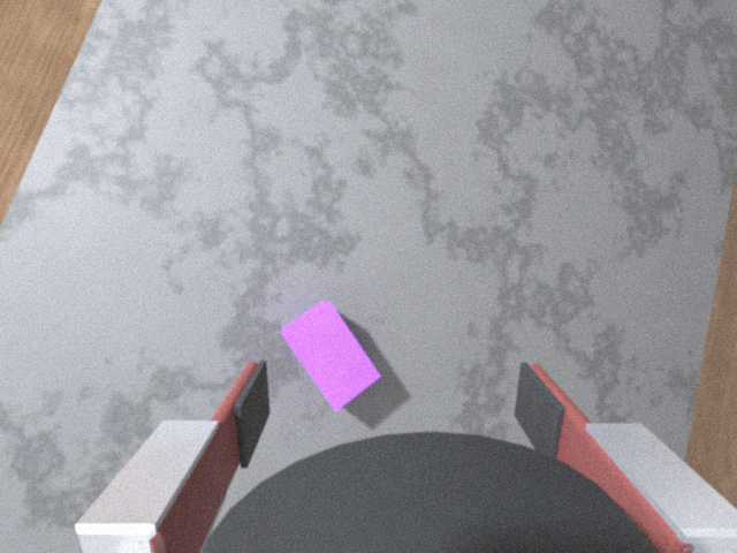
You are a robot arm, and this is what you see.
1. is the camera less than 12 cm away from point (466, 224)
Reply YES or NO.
NO
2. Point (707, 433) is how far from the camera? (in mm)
1174 mm
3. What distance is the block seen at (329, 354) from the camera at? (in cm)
22.6 cm
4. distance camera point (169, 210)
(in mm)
239 mm
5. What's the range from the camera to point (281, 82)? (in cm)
26.2 cm
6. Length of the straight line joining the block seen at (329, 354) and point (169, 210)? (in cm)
14.1 cm
